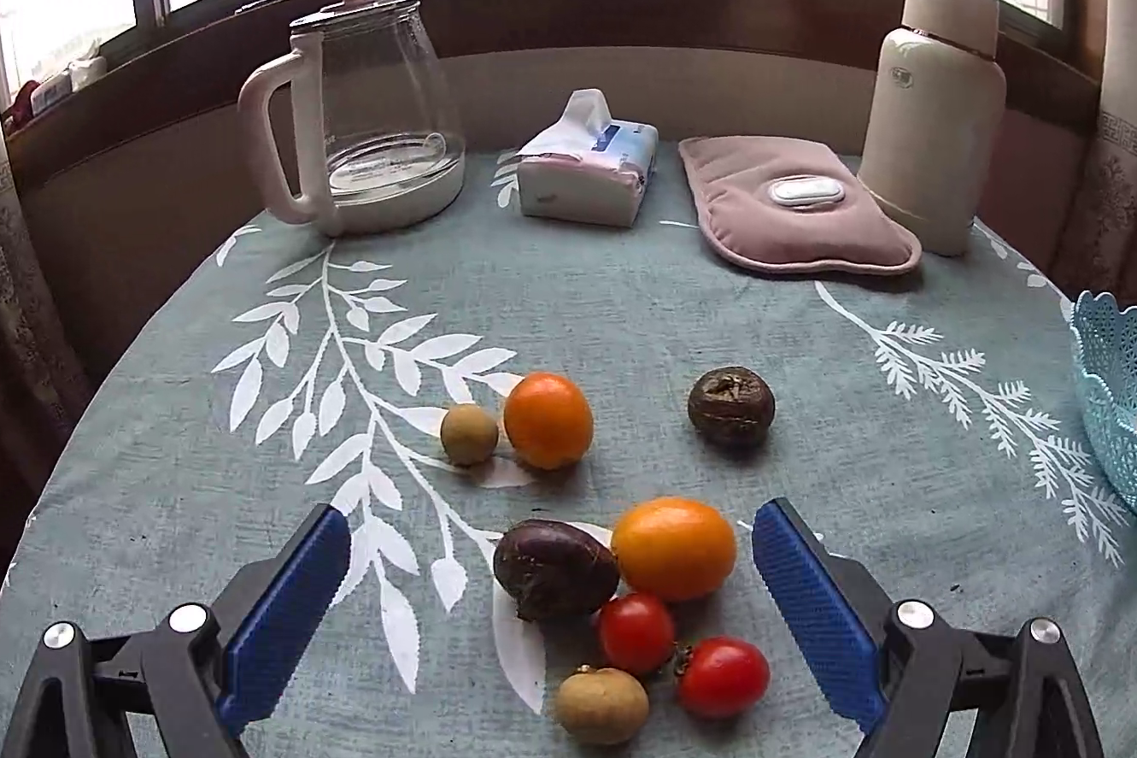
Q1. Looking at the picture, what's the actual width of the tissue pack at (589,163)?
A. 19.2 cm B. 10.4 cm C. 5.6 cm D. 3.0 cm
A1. B

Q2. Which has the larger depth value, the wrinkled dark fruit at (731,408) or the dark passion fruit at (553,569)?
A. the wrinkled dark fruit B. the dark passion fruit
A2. A

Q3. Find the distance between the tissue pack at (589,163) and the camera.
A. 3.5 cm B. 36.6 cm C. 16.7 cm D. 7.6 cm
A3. B

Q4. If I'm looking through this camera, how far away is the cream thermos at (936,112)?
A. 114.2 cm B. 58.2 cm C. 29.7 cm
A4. C

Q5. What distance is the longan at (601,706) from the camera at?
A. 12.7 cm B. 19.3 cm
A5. A

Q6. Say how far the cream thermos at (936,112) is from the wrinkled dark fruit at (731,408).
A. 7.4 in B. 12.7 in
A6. B

